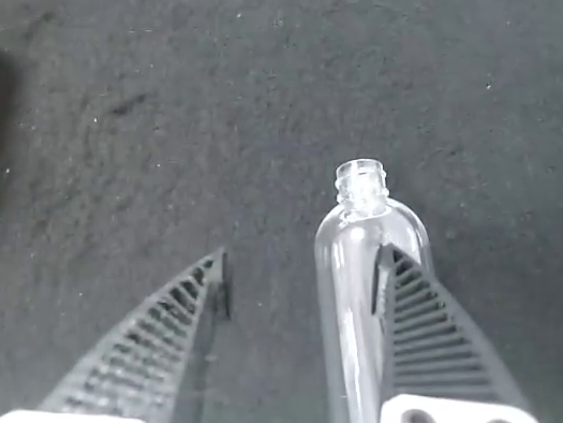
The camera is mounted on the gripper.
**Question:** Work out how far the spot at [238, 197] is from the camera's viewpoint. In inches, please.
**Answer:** 8.4 inches

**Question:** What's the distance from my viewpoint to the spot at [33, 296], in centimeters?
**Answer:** 20.8 centimeters

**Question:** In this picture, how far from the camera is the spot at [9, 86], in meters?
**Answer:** 0.244 meters

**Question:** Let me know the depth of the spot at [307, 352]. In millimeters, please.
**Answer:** 192 millimeters

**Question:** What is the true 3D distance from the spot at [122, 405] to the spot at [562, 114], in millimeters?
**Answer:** 212 millimeters

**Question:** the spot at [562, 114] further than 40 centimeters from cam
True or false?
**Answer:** False

